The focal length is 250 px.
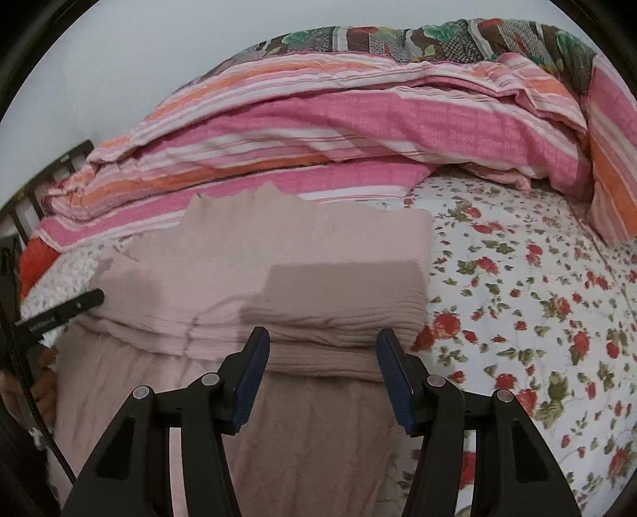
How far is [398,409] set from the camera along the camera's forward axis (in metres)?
0.07

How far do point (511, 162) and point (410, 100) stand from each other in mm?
164

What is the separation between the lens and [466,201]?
0.836ft

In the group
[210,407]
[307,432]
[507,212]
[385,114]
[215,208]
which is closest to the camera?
[210,407]

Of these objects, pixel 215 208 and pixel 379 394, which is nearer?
pixel 379 394

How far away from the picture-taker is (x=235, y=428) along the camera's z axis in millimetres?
61

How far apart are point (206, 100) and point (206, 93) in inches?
1.02

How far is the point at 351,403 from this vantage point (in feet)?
0.35

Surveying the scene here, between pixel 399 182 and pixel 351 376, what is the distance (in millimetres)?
255

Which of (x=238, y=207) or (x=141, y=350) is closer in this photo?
(x=141, y=350)

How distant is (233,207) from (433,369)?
11.24 inches

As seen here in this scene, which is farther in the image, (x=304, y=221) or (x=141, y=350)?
(x=304, y=221)

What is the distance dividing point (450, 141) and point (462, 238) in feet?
0.47

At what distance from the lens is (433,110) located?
0.780 feet

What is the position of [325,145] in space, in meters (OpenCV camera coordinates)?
(0.002, -0.170, 0.303)

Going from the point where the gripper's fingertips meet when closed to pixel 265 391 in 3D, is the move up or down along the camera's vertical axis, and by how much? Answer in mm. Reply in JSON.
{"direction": "down", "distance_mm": 28}

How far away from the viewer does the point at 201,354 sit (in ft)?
0.45

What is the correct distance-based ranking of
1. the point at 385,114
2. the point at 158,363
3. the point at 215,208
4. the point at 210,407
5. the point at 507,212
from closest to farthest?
1. the point at 210,407
2. the point at 158,363
3. the point at 507,212
4. the point at 385,114
5. the point at 215,208

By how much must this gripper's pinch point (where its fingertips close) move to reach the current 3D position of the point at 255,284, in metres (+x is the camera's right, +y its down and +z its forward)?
(-0.049, -0.027, 0.040)

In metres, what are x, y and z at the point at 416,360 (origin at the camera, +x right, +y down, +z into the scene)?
(0.036, 0.035, 0.086)

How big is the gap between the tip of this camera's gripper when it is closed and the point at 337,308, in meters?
0.02

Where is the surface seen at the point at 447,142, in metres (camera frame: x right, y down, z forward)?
(0.157, -0.164, 0.253)

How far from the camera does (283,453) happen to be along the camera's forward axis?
91mm

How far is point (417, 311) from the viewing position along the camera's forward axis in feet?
0.42

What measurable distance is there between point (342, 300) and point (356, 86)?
0.28m

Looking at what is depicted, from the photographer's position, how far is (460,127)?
23.6 centimetres

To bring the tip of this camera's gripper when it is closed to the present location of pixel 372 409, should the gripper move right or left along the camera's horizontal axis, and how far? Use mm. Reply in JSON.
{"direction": "right", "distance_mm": 22}
